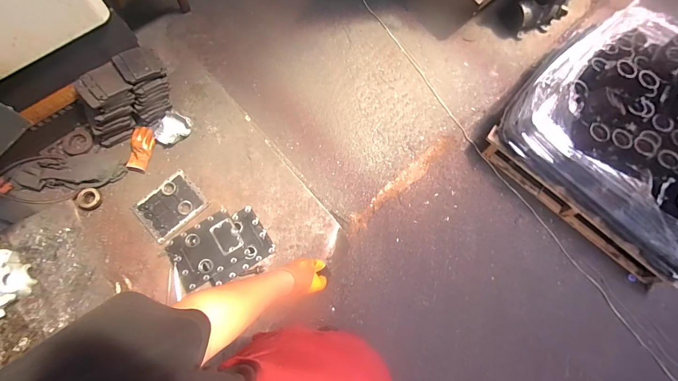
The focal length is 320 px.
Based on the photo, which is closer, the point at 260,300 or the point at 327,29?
the point at 260,300

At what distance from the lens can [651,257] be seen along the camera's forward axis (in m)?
1.472

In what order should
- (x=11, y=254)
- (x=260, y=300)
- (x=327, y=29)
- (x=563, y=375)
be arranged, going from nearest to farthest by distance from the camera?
(x=260, y=300) < (x=11, y=254) < (x=563, y=375) < (x=327, y=29)

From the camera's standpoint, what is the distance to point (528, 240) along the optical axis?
159.8 cm

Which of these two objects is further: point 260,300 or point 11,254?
point 11,254

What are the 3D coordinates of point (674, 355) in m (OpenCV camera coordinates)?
(1.612, 0.793, 1.518)

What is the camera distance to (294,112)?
68.80 inches

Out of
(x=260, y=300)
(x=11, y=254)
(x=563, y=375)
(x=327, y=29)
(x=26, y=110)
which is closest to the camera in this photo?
(x=260, y=300)

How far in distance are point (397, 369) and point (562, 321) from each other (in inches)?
32.02

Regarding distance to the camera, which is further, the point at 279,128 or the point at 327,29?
the point at 327,29

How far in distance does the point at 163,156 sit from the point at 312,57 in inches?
38.79

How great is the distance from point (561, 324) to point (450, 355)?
0.561 metres

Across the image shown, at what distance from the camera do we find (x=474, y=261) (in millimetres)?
1572

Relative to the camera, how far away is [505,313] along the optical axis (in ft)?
4.817

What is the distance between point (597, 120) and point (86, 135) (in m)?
2.191

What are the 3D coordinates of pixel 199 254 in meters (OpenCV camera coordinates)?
(-0.539, 0.246, 1.223)

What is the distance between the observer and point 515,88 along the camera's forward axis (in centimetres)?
191.8

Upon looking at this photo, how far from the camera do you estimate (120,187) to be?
1.381 meters

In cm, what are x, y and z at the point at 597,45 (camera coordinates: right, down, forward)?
(125.3, -70.3, 153.4)

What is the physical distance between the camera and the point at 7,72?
43.46 inches

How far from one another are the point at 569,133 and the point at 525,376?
1.104 meters

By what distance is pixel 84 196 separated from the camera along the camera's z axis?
131.8 centimetres

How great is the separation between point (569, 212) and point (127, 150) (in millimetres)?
2114
